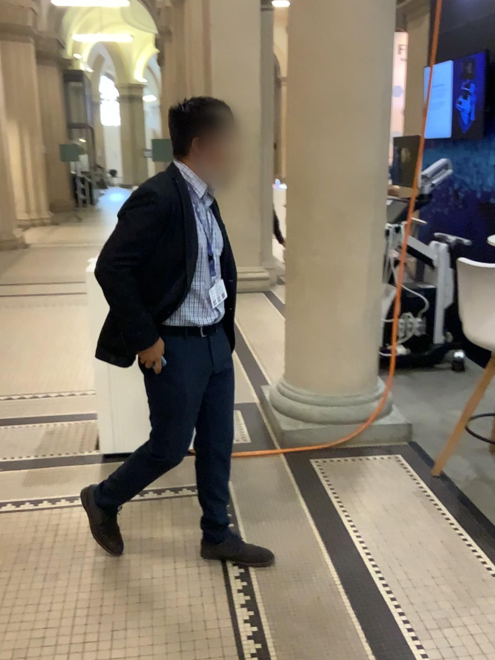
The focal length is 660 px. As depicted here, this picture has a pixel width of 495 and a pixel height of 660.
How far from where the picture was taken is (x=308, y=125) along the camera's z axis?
3.26 meters

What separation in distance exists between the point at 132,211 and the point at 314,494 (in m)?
1.64

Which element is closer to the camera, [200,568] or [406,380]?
[200,568]

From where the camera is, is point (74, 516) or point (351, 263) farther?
point (351, 263)

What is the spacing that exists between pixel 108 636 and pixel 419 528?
1330 millimetres

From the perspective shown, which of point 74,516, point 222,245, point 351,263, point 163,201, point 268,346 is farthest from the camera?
point 268,346

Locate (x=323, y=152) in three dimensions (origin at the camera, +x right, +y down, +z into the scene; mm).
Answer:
(374, -871, 3261)

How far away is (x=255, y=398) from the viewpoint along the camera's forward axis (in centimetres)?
395

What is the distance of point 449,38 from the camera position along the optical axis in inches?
187

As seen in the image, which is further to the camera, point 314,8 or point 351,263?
point 351,263

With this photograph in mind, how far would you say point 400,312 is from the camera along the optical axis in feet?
15.4

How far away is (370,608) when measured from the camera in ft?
7.44

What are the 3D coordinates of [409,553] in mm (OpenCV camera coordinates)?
(634, 872, 2578)

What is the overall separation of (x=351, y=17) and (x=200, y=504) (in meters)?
2.30

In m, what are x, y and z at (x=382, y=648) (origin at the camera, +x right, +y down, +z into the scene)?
(0.43, 1.01, 2.08)

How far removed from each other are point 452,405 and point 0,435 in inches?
106

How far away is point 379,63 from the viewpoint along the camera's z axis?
321 centimetres

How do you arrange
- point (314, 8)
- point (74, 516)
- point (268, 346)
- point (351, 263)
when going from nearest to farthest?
point (74, 516), point (314, 8), point (351, 263), point (268, 346)

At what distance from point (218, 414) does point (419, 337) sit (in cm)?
267

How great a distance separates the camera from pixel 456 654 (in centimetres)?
206

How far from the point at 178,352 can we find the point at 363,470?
4.73ft

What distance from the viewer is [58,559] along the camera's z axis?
2566mm

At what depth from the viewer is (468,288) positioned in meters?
2.92
